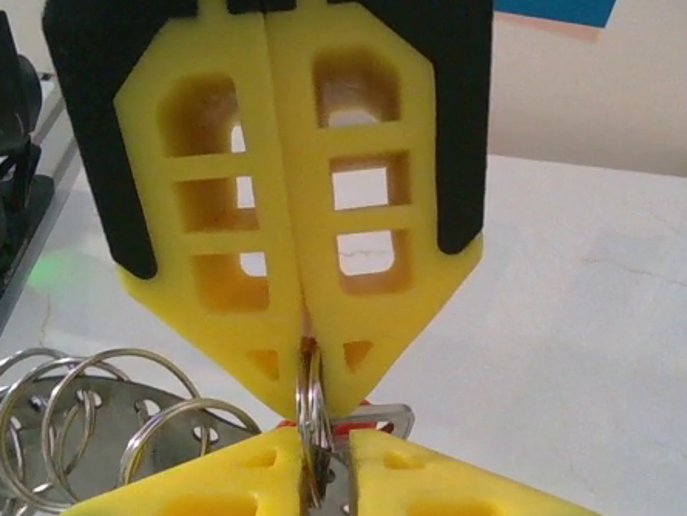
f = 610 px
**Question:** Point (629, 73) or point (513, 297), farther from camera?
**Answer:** Point (629, 73).

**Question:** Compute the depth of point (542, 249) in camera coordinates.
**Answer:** 49.6 cm.

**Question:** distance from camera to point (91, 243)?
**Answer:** 39.4 cm.

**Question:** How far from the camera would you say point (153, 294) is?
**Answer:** 8.5 cm.

